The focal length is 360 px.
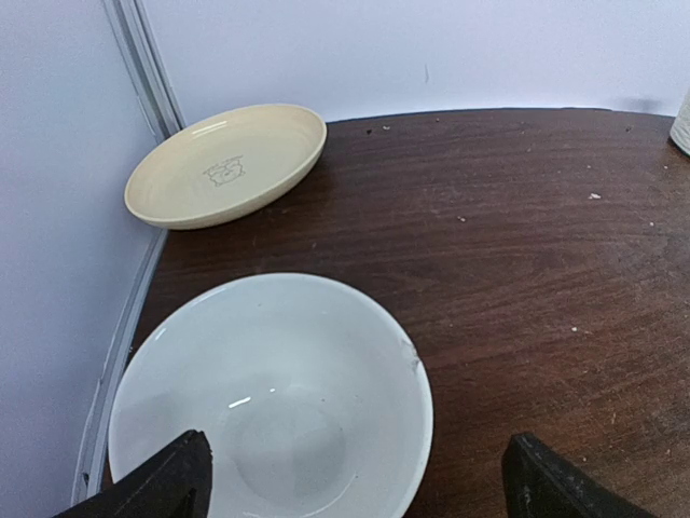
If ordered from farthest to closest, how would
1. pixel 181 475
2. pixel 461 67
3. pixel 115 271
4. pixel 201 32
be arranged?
pixel 461 67 > pixel 201 32 > pixel 115 271 > pixel 181 475

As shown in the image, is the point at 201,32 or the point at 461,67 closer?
the point at 201,32

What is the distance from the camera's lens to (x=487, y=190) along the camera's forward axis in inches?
10.57

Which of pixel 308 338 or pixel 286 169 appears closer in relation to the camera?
pixel 308 338

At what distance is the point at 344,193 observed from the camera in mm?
284

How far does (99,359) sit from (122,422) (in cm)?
18.6

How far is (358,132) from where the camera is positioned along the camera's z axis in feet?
1.16

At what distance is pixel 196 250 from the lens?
260 millimetres

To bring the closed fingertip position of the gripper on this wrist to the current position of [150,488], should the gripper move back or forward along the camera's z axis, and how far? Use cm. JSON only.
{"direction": "back", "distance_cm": 2.9}

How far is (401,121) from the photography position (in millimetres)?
362

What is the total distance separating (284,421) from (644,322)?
214mm

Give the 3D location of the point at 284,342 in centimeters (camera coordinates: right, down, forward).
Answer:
(-2.9, 3.0, 14.5)

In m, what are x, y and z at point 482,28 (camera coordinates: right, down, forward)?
(0.144, -0.273, 0.331)

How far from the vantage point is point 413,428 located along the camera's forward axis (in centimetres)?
10.3

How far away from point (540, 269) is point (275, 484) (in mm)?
194

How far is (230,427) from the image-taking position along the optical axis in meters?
0.14

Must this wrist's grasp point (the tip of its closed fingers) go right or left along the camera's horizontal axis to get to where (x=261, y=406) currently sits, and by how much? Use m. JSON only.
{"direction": "left", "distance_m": 0.042}

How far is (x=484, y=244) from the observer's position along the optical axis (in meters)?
0.23

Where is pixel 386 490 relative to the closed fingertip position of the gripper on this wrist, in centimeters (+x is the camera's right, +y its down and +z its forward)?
(0.8, 1.4, 0.3)

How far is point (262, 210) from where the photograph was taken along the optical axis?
11.08 inches

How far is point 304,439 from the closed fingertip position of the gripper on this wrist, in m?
0.06

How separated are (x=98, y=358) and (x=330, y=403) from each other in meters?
0.22

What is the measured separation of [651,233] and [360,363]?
0.26 meters

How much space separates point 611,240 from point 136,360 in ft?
0.97

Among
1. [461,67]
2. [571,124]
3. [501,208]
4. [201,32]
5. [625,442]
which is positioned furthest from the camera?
[461,67]

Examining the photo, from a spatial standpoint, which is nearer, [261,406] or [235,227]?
[261,406]

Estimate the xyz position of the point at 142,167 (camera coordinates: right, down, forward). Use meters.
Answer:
(-0.216, -0.104, 0.317)
